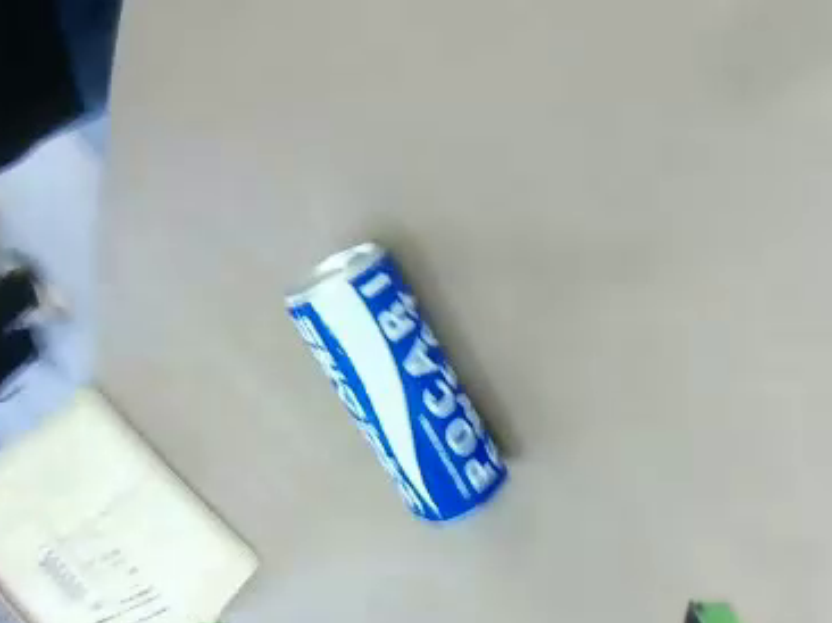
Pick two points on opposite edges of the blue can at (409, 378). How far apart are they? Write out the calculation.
Physical size ~ 5.1 cm
Opposite edges: (349, 412), (447, 358)
Apparent size = sqrt((447 - 349)**2 + (412 - 358)**2) = 112 px
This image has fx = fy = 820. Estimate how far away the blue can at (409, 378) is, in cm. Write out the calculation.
Depth = focal length * physical size / apparent size = 820 * 5.1 / 112 = 37.3 cm
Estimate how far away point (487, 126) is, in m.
0.295
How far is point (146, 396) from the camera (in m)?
0.698
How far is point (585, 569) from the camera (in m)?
0.429
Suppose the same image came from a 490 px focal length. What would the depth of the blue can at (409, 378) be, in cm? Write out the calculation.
Depth = focal length * physical size / apparent size = 490 * 5.1 / 112 = 22.3 cm
